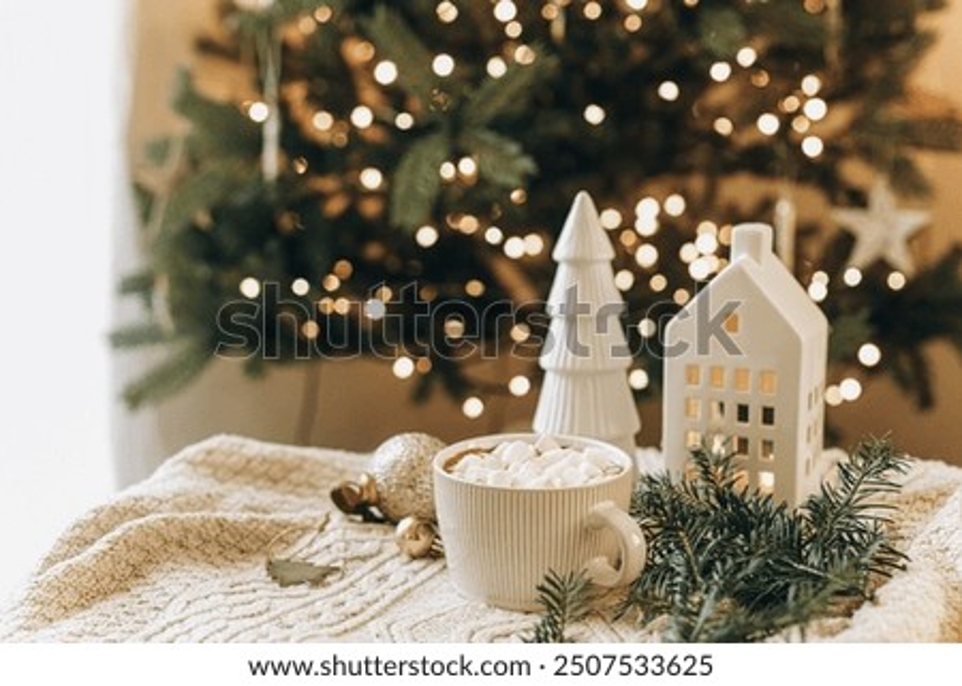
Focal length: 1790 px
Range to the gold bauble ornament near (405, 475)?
121.8 centimetres.
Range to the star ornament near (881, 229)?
176.9 centimetres.
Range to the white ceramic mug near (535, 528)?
107.4 centimetres.
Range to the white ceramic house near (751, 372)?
116.8 centimetres.
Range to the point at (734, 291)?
116.1 centimetres.
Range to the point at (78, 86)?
181.3 centimetres.
